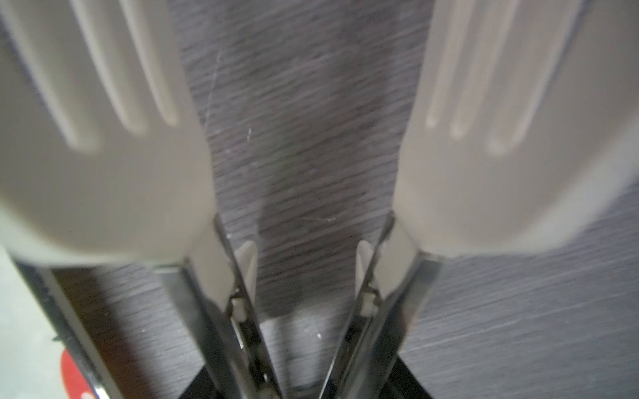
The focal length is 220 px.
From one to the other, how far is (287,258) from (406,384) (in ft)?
0.176

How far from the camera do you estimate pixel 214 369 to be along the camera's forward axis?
0.203ft

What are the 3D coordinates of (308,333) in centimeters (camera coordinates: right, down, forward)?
(0.2, 5.7, 10.3)

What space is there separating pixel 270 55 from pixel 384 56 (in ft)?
0.123

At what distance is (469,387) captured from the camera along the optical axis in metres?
0.109

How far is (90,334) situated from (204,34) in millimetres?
133

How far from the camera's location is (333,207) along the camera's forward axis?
87 mm

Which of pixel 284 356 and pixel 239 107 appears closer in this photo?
pixel 239 107

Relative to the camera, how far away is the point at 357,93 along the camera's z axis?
3.00 inches

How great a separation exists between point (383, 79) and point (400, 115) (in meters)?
0.013

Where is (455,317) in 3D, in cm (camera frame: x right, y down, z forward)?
(6.7, 4.8, 9.9)

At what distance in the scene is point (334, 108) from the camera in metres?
0.078

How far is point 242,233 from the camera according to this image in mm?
91

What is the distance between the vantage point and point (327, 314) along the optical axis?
3.93 inches

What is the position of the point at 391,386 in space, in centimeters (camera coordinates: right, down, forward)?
(2.4, 4.8, 6.2)

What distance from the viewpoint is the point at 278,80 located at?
0.076 m

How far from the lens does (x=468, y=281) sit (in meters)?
0.094

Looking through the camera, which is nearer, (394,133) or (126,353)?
(394,133)

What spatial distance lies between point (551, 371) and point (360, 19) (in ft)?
0.542

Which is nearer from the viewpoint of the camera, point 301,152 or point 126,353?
point 301,152

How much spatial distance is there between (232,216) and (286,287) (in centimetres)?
3.7
